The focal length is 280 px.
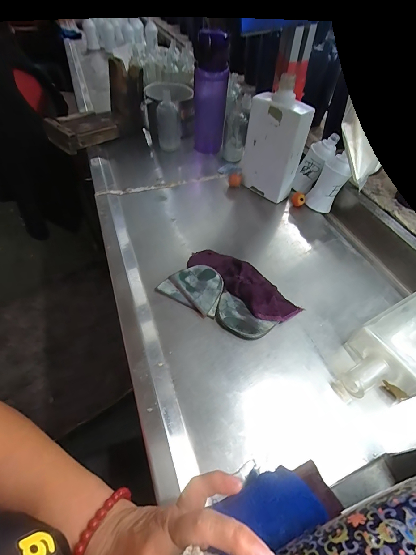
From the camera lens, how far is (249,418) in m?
0.31

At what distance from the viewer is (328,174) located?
53.8 centimetres

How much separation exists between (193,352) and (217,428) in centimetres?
9.3

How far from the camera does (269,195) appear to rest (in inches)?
22.91

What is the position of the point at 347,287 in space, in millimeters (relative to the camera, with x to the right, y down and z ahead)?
(223, 15, 441)

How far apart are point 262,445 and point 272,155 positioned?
1.572 ft

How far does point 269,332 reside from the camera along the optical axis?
0.38 m

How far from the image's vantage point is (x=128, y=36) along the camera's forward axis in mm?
1366

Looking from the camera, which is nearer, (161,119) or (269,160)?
(269,160)

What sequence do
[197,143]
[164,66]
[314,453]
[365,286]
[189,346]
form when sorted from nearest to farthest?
[314,453]
[189,346]
[365,286]
[197,143]
[164,66]

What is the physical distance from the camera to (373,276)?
46.3 cm

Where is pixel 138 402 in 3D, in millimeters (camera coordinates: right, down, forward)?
(-78, 140, 310)

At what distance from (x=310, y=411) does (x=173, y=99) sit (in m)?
0.71

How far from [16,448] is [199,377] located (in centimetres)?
19.2

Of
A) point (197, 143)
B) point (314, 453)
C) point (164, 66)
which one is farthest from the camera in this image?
point (164, 66)

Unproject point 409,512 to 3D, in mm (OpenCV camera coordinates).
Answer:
(123, 144, 169)

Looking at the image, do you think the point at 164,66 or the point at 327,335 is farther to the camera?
the point at 164,66

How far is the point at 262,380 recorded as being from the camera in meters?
0.34

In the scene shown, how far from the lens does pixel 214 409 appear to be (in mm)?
314

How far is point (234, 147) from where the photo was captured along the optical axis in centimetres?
69.9

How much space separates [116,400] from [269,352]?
694 millimetres

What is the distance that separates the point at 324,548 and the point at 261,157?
0.55 metres

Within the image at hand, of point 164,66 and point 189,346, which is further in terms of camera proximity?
point 164,66
